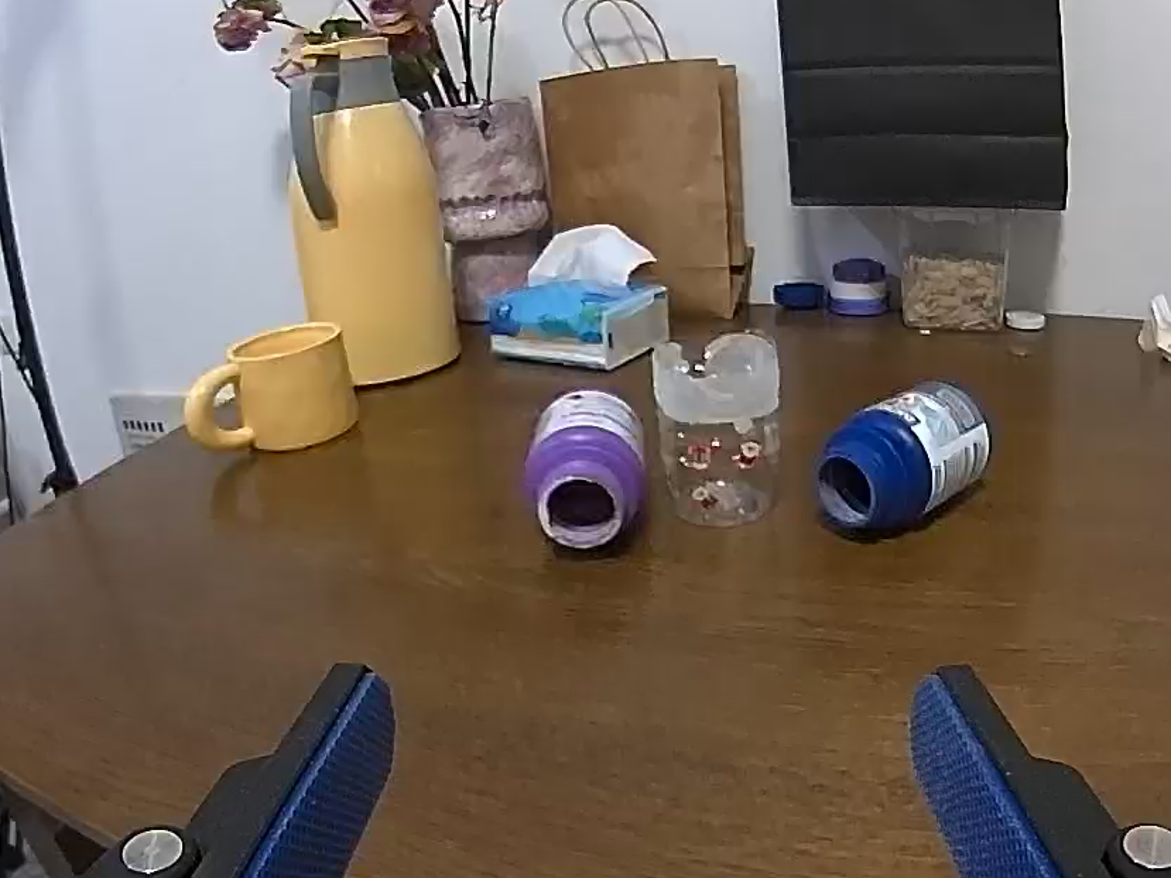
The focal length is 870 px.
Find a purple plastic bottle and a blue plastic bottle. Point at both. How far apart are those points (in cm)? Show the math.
Purple plastic bottle: pixel (584, 465), depth ≈ 41.9 cm
Blue plastic bottle: pixel (903, 458), depth ≈ 41.4 cm
Offset across the image ≈ 15.6 cm
Depth offset = 41.9 - 41.4 = 0.5 cm
Distance = √(offset across the image² + depth offset²) = √(15.6² + 0.5²) = 15.6 cm
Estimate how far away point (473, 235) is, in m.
0.873
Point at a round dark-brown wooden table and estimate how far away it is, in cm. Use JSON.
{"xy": [667, 754], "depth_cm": 30.4}
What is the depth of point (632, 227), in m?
0.872
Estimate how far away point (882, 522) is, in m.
0.425
